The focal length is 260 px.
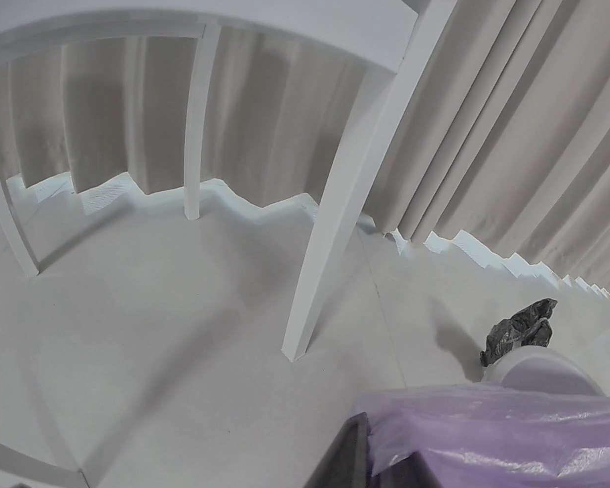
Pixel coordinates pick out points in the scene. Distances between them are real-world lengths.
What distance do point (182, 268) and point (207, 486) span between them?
332 millimetres

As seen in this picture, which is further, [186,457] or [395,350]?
[395,350]

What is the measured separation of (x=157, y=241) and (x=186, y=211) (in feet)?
0.303

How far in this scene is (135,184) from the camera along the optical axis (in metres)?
0.583

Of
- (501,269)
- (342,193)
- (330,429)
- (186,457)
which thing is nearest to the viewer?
(342,193)

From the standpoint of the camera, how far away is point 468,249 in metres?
0.748

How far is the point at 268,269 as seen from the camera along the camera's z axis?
48.1 centimetres

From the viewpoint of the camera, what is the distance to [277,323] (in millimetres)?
392

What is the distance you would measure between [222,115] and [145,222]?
0.276 meters

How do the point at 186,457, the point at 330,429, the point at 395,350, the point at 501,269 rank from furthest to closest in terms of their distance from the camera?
the point at 501,269 → the point at 395,350 → the point at 330,429 → the point at 186,457

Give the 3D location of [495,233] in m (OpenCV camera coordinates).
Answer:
(0.612, -0.054, 0.689)

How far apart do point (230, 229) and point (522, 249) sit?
971 mm

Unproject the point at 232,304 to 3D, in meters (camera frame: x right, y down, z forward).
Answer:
(-0.118, 0.093, 0.404)

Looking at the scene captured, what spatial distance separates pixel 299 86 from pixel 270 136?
108mm

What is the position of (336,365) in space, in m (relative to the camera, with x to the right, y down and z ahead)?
(0.042, 0.180, 0.351)

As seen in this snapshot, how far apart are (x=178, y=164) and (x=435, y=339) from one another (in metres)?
0.634

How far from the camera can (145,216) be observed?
0.522m

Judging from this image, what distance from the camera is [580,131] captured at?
428 mm

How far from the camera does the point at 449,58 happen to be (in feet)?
1.309

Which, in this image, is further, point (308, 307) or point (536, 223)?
point (536, 223)

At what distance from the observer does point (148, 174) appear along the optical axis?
0.518 m

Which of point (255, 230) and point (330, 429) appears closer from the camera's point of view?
point (330, 429)

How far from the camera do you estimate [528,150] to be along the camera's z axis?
20.79 inches
